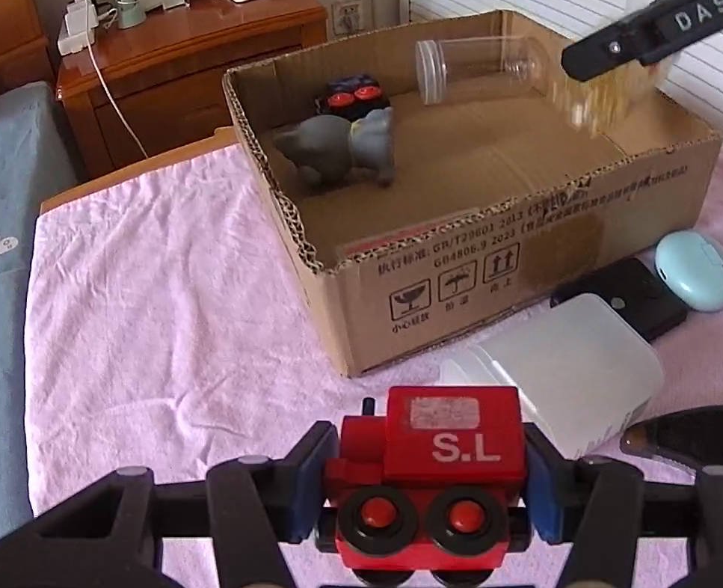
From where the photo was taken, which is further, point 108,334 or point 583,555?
point 108,334

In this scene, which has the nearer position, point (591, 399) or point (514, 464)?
point (514, 464)

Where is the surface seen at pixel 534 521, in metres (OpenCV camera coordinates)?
(0.036, 0.049, 0.107)

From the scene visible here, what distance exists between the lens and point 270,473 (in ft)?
0.338

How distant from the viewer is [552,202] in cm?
24.2

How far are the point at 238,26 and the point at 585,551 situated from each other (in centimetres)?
92.5

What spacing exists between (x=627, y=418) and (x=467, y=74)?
31.1cm

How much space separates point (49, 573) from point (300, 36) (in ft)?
3.131

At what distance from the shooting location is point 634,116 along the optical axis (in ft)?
1.079

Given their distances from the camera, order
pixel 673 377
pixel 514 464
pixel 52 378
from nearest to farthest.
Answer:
pixel 514 464
pixel 673 377
pixel 52 378

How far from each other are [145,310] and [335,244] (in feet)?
0.399

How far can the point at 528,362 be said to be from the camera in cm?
21.5

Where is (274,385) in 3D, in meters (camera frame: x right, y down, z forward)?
(-0.044, 0.045, 0.274)

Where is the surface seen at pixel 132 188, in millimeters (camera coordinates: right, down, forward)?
(-180, -82, 404)

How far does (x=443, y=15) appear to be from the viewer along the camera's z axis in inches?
45.05

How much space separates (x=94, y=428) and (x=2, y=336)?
0.843ft

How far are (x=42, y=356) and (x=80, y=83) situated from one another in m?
0.644

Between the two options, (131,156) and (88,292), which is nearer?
(88,292)

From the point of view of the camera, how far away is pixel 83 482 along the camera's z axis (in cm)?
24.2

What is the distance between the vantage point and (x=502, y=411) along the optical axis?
0.126m

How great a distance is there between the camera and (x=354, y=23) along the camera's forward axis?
131.0cm

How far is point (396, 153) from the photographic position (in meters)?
0.374

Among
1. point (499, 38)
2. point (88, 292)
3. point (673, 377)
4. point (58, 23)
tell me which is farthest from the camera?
point (58, 23)
